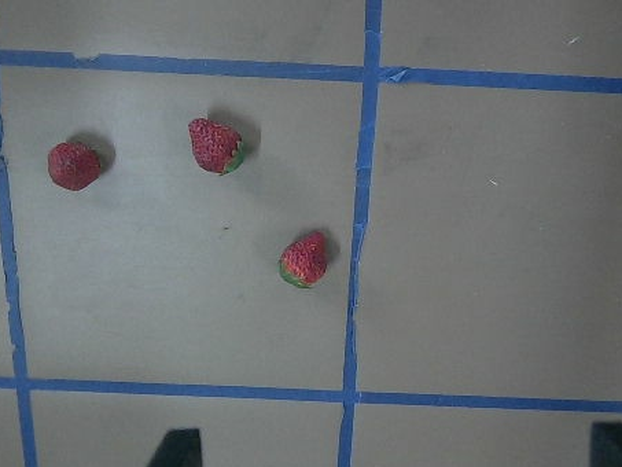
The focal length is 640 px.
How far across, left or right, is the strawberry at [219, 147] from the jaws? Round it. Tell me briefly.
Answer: 4 inches left.
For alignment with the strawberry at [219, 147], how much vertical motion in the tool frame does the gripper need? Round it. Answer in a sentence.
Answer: I'd say 3 inches up.
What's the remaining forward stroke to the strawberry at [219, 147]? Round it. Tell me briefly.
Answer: 9 inches along the approach axis.
